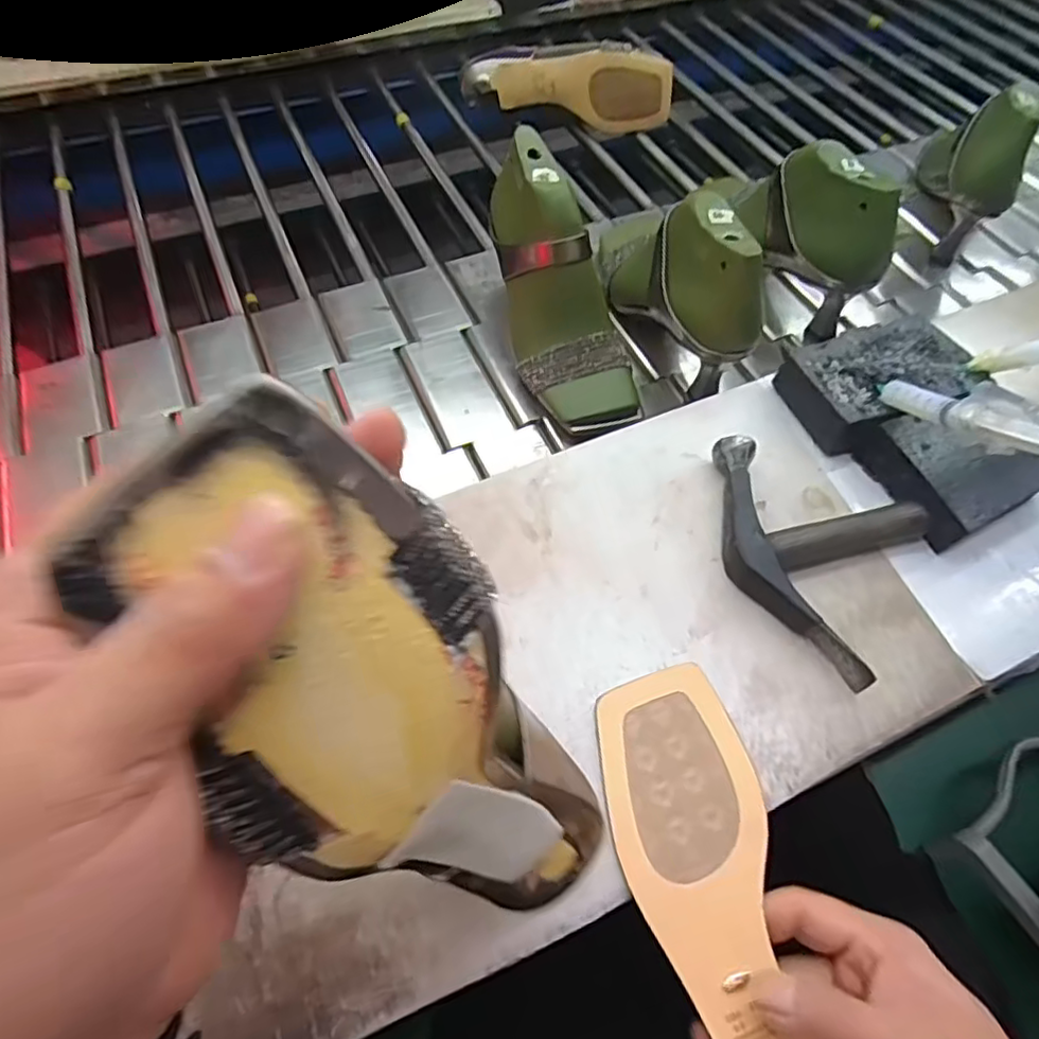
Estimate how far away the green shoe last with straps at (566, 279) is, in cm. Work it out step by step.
Endpoints: (515, 129), (614, 428)
True size ≈ 25.4 cm
Size in the image = √((614 − 515)² + (428 − 129)²) = 315 px
Focal length ≈ 660 px
Distance from the camera = focal length × true size / size in the image = 660 × 25.4 / 315 = 53.2 cm
